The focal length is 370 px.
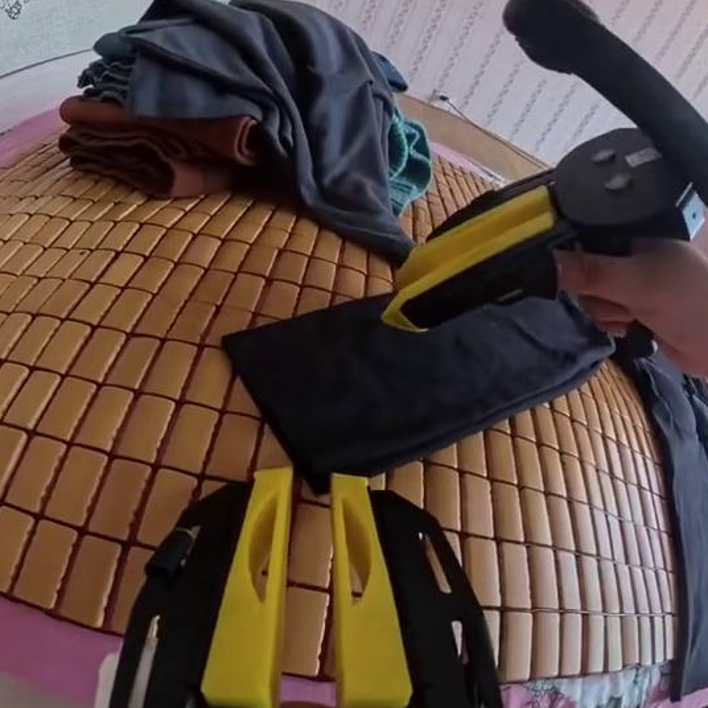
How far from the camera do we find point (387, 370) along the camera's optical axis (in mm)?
265

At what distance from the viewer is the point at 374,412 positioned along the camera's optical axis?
23.7 centimetres

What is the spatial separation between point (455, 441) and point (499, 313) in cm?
17.5

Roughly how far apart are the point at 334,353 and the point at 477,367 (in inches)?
4.79

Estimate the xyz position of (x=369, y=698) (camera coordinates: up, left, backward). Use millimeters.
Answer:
(-58, -4, -45)

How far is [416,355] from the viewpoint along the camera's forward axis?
0.285 m

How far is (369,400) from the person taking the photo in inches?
9.52

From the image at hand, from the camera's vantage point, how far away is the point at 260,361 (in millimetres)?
237

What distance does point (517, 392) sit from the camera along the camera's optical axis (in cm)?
29.9

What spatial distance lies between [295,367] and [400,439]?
0.269 ft

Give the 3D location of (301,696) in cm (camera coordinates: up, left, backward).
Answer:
(-14.9, 2.1, -11.5)

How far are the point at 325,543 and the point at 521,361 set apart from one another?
25.1 cm

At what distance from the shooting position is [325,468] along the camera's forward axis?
0.199 meters

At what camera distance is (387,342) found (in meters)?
0.283

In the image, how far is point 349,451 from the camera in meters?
0.211

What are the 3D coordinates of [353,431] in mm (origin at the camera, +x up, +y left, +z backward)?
(-46, 0, -222)
